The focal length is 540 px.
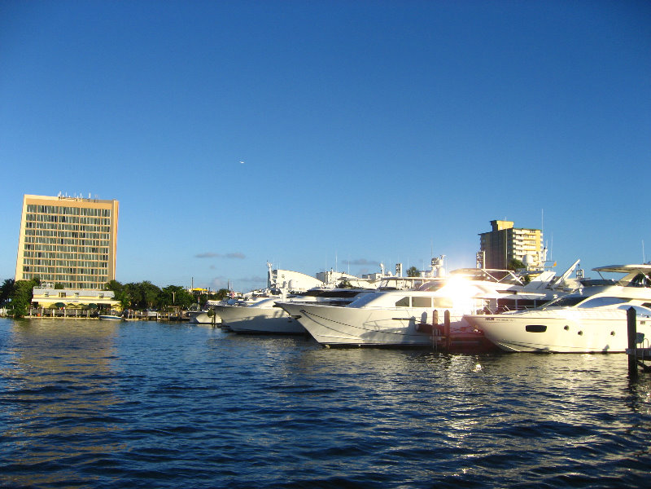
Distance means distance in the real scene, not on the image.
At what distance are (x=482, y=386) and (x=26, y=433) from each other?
595 inches

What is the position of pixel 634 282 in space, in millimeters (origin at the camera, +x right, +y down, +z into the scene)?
(21248, 2604, 37375)

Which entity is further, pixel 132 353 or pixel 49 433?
pixel 132 353

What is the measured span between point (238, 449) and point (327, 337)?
21523 mm

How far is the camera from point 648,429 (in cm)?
1440

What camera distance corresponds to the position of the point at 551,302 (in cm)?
3262

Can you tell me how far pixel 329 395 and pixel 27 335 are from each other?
4131 centimetres

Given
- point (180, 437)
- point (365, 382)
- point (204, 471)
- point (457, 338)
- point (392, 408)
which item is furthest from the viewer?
point (457, 338)

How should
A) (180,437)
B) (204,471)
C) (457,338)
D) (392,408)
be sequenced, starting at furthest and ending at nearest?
(457,338) → (392,408) → (180,437) → (204,471)

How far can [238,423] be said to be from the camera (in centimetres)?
1461

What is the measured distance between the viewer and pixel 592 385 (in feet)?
67.5

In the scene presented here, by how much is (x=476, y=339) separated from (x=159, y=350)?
67.9ft

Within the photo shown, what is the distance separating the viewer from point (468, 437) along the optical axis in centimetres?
1358

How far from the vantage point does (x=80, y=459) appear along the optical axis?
11758 millimetres

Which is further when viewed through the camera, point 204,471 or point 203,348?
point 203,348

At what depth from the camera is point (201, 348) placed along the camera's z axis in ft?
125

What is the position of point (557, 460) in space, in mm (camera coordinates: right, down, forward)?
(5044, 4708, 11836)

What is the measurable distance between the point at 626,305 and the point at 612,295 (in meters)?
0.98

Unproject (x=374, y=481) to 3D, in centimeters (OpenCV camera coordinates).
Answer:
(95, 457, 1049)

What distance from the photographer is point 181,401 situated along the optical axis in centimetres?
1766

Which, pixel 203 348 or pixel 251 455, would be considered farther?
pixel 203 348

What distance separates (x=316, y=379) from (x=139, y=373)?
26.4 feet

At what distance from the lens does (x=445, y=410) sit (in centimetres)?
1647
